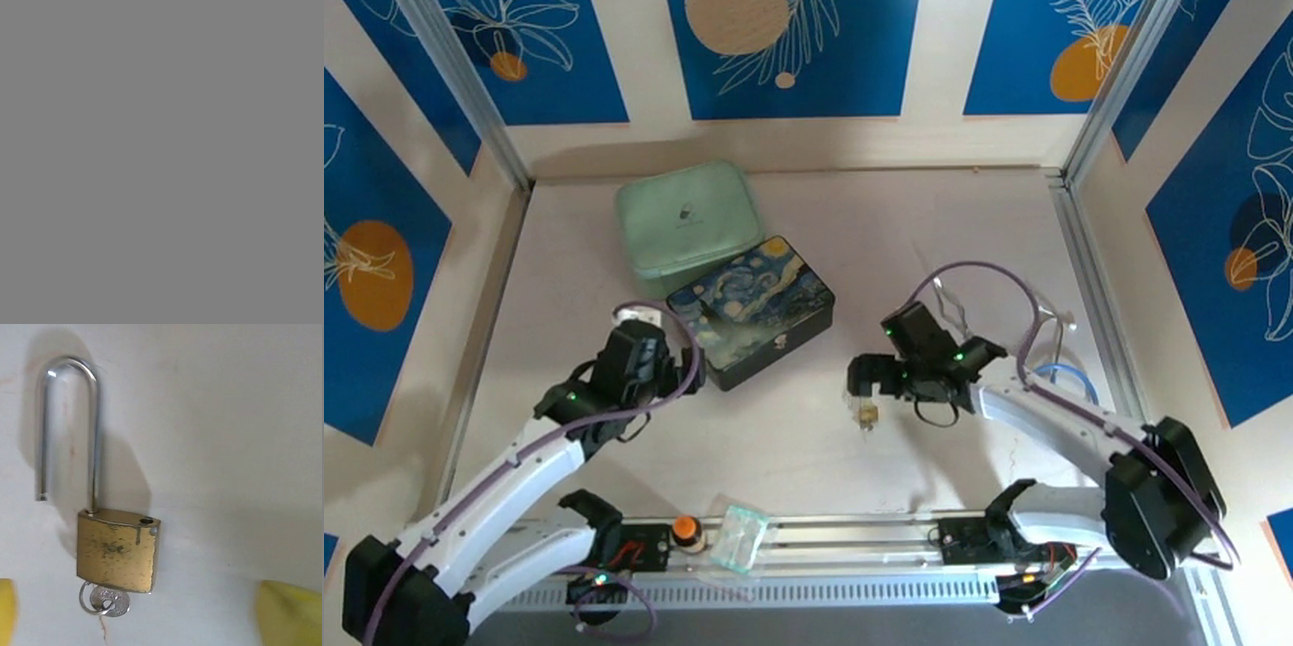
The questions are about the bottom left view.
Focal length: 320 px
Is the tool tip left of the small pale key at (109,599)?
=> No
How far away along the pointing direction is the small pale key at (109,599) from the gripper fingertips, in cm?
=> Close to 2.7 cm.
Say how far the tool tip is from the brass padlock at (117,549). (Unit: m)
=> About 0.021 m.
